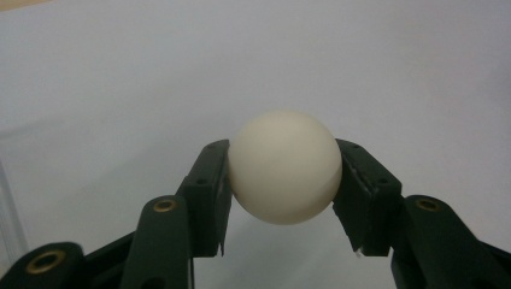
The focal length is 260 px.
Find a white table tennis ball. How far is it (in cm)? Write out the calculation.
Location: (285, 153)
Edges: (229, 167), (341, 167)
Span in pixels = 341 - 229 = 112 px
True span: about 3.2 cm
Distance from the camera = focal length * true span / span in pixels = 260 * 3.2 / 112 = 7.4 cm
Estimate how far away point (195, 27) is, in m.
0.24
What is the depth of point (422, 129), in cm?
22.2
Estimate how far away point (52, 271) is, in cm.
5.0
